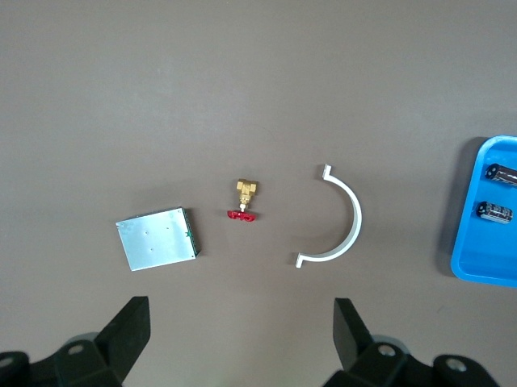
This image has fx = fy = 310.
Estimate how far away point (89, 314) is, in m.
0.651
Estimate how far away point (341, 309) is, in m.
0.140
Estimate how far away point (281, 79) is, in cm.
54.9
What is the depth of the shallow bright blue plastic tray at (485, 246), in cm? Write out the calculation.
Real span ≈ 24.8 cm
Edges: (483, 144), (483, 282)
Span in pixels = 282 − 144 = 138 px
Distance = focal length × real span / span in pixels = 310 × 24.8 / 138 = 55.7 cm
